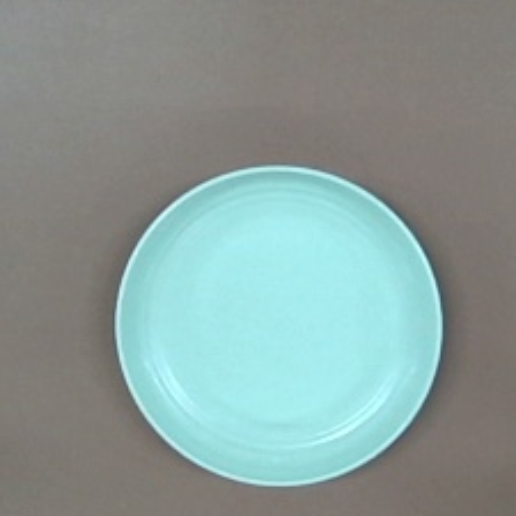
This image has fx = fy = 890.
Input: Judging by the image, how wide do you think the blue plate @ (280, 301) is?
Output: 19.8 cm
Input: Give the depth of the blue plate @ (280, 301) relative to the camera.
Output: 55.8 cm
